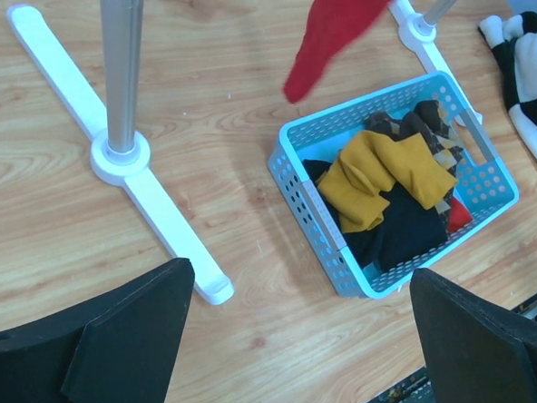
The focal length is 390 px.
Q: how far forward must the claw go to be level with the yellow fabric at <378, 162>
Round it.
A: around 28 centimeters
Q: teleop check: sideways distance from claw to the yellow fabric at <378, 162>? Round it.
A: 9 centimeters right
Q: The basket at <315, 135>: still ahead of the fingertips after they advance 17 centimeters in the direction they face? Write 1 for yes and 0 for no.
A: 1
